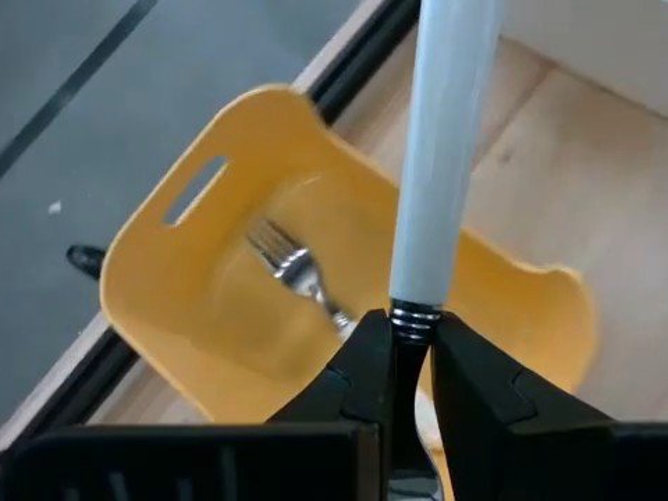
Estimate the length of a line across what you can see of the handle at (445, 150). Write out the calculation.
True size ≈ 1.4 cm
Opposite edges: (408, 146), (473, 153)
Size in the image = sqrt((473 - 408)^2 + (153 - 146)^2) = 65 px
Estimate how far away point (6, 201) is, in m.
1.292
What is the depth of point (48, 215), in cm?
124.7
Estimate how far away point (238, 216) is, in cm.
27.7
